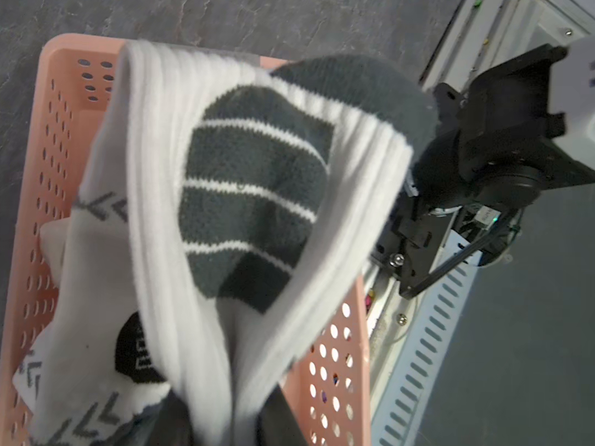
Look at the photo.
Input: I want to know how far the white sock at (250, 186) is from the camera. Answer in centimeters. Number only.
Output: 8.6
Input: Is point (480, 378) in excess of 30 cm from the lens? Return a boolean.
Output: True
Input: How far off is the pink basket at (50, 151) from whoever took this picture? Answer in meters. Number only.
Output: 0.208
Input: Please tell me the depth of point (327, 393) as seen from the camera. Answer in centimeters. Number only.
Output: 28.2
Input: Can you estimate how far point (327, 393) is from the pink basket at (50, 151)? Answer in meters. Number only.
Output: 0.245
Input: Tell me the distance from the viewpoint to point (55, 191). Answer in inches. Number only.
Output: 8.9
